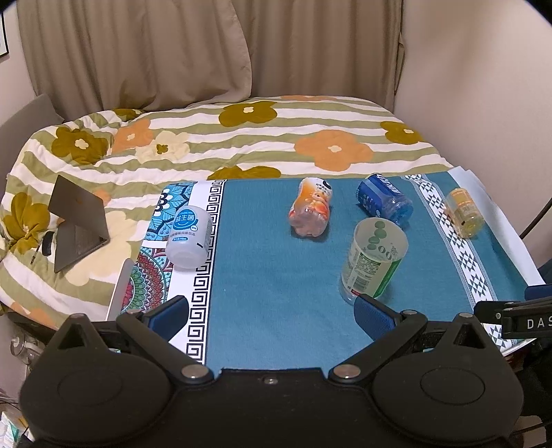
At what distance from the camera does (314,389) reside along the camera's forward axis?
0.181ft

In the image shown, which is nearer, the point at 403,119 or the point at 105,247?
the point at 105,247

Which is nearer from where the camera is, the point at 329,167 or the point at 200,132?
the point at 329,167

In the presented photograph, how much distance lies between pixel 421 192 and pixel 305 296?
1.123 feet

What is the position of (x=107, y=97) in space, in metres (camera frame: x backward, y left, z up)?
(-1.127, 0.970, 0.848)

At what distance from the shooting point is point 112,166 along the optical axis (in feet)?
2.91

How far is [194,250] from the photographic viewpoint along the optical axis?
1.076ft

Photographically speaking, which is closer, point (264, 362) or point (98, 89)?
point (264, 362)

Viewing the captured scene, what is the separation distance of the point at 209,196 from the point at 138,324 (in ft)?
1.31

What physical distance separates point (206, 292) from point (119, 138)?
3.701 feet

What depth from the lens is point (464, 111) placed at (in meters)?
0.77

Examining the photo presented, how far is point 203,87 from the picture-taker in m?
1.20

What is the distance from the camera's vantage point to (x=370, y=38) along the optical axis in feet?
3.44

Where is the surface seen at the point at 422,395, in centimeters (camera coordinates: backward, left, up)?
(-4.5, -3.6, -3.7)

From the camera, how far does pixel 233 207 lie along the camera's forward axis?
1.456 ft

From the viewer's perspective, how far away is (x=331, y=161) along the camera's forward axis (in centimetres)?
84.1

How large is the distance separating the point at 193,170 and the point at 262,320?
0.69 metres
